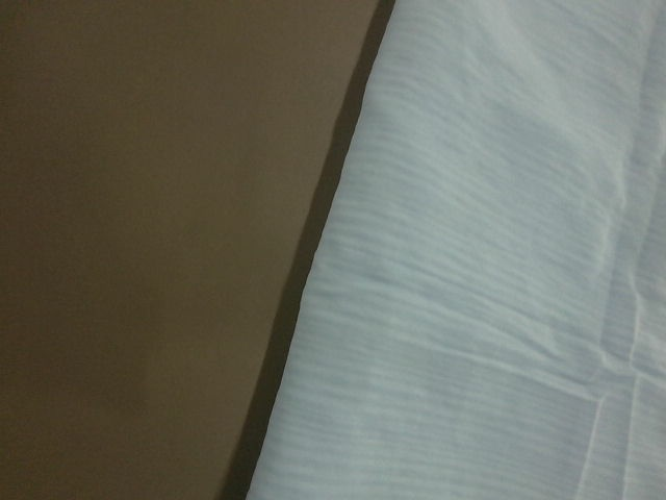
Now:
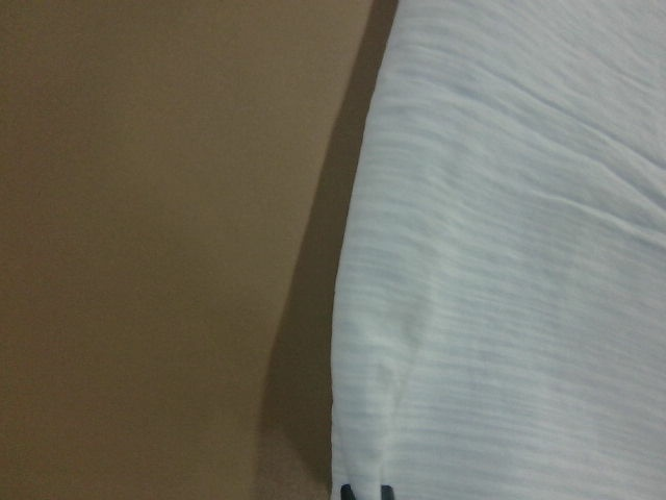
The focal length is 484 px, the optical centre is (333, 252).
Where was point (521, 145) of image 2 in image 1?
[422, 320]
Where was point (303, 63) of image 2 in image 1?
[254, 263]
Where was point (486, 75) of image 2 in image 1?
[396, 266]
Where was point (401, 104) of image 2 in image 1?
[329, 292]
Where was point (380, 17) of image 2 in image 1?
[315, 225]
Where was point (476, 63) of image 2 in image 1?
[388, 257]
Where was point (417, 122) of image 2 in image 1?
[342, 306]
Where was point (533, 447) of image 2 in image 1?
out of view
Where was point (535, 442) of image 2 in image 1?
out of view
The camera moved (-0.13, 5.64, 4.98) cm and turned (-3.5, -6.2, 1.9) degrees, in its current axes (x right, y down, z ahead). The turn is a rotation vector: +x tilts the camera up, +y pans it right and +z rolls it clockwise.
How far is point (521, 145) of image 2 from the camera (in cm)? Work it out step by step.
In image 1: (422, 320)
Lens distortion: small
Corrected for the turn = (422, 320) rotated by (3.5, 6.2, -1.9) degrees = (478, 288)
Disparity in y = 288 − 145 = 143 px
Pixels from centre = 288 − 252 = 36 px
Depth = (focal length × move down − pixels from centre × move ahead) / disparity = (484 × 5.64 − 36 × 4.98) / 143 = (2729.76 − 179.28) / 143 = 2550.48 / 143 = 17.8 cm
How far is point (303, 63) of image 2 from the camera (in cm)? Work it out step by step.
In image 1: (254, 263)
Lens distortion: small
Corrected for the turn = (254, 263) rotated by (3.5, 6.2, -1.9) degrees = (307, 235)
Disparity in y = 235 − 63 = 172 px
Pixels from centre = 235 − 252 = -17 px
Depth = (focal length × move down − pixels from centre × move ahead) / disparity = (484 × 5.64 − (-17) × 4.98) / 172 = (2729.76 − (-84.66)) / 172 = 2814.42 / 172 = 16.4 cm
